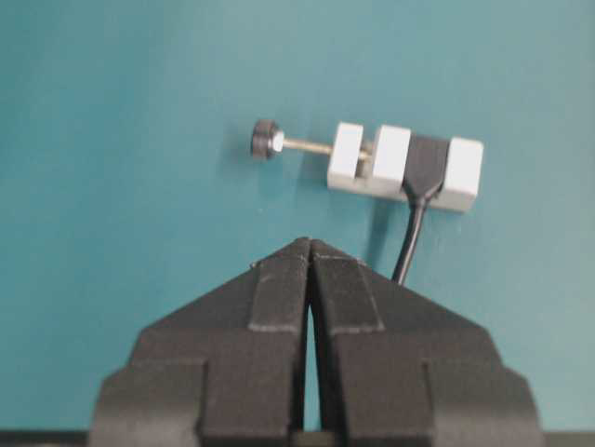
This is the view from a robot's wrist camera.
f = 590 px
Identify the one closer to the camera: the spot at pixel <372, 398> or the spot at pixel <535, 149>.

spot at pixel <372, 398>

What's the distance to the spot at pixel <240, 352> from the camera position? I need it in cm. Just the number.

7.7

How far is the spot at pixel <459, 216> from where the picture was taken? I need it in cm. Just the number.

27.2

Need to know if the spot at pixel <360, 83> is further from the camera than the spot at pixel <469, 422>. (yes/no)

Yes

